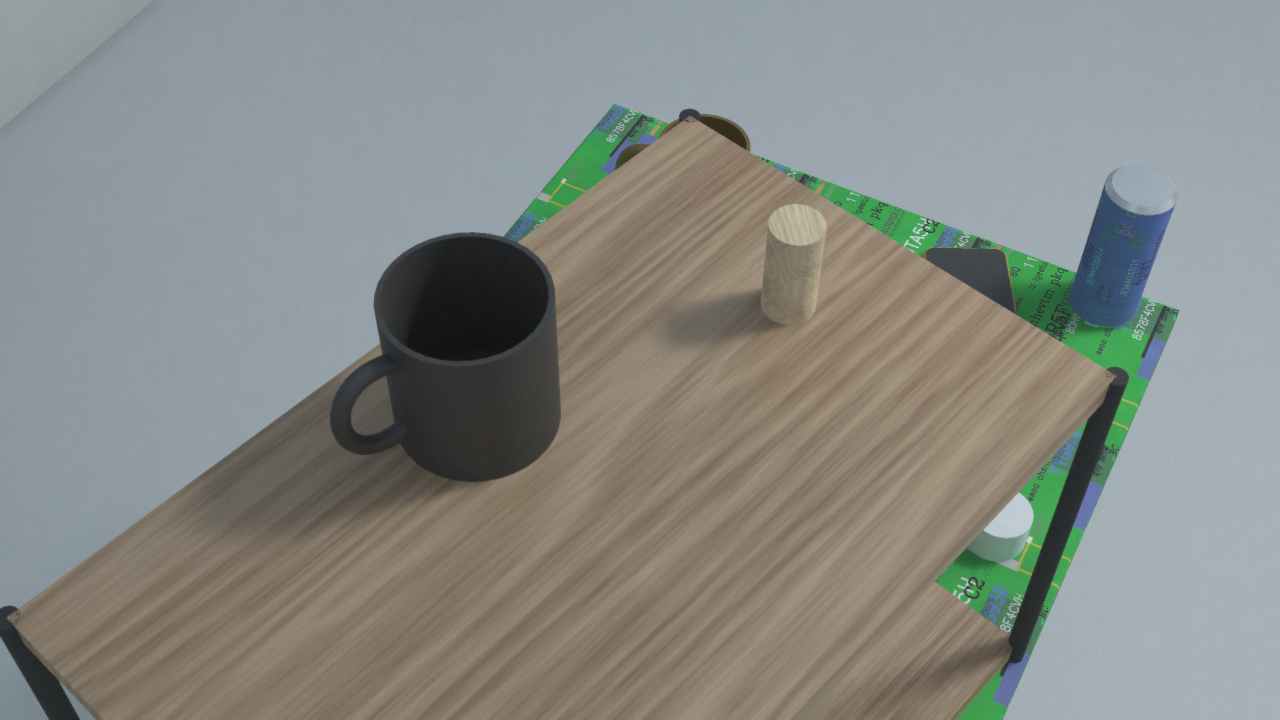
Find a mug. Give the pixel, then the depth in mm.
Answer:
(462, 321), 838 mm

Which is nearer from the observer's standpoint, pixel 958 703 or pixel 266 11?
pixel 958 703

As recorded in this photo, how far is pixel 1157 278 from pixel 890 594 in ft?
6.116

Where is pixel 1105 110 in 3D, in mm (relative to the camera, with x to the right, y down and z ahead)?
(797, -427, 2736)

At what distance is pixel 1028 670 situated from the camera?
80.36 inches

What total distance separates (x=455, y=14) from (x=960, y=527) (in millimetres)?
2272

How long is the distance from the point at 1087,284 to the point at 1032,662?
36.63 inches

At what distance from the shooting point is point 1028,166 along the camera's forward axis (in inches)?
104.12

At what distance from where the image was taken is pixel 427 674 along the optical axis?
737mm

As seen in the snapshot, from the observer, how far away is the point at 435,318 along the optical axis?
82.8cm

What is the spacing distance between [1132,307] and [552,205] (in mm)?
481

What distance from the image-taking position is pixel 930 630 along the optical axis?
3.523 ft

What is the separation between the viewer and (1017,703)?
2.011 m

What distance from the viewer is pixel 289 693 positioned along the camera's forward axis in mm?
730

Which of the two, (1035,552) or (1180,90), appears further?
(1180,90)

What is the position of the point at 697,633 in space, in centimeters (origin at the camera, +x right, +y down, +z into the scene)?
(2.7, 12.9, 75.2)

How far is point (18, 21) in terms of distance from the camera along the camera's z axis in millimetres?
2626

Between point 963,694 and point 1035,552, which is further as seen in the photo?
point 1035,552
